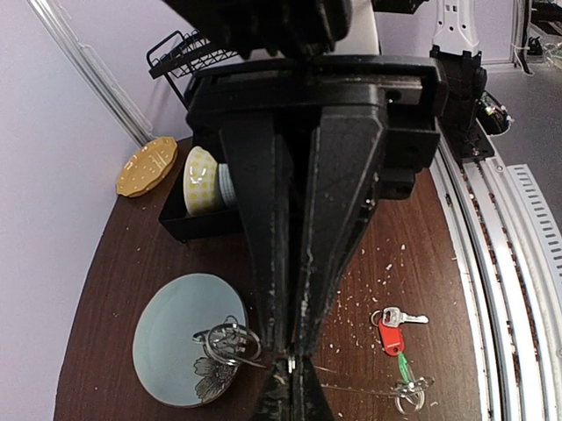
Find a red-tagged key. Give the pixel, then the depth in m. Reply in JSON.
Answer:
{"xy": [391, 331], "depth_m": 0.305}

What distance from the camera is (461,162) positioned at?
0.395 metres

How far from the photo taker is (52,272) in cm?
46.4

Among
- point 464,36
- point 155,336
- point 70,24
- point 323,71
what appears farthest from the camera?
point 70,24

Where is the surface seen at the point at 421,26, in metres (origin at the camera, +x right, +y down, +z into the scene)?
(0.276, -0.403, 0.486)

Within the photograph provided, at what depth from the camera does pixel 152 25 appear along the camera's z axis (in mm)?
518

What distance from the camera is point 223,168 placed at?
408 mm

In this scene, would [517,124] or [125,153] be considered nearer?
[517,124]

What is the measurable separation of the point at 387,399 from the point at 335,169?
11.39 inches

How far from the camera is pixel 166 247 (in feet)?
1.650

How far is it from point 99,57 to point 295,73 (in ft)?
2.507

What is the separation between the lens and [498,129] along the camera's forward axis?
40.8 centimetres

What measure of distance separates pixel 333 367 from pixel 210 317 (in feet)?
0.591

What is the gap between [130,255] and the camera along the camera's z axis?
1.729ft

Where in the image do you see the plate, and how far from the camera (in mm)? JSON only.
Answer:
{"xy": [168, 337], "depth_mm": 384}

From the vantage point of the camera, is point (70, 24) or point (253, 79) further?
point (70, 24)

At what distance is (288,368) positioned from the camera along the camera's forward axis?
0.270 feet

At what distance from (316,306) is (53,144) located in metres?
0.701

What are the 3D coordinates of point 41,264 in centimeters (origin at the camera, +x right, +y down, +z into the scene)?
(-49.6, 9.1, 44.3)
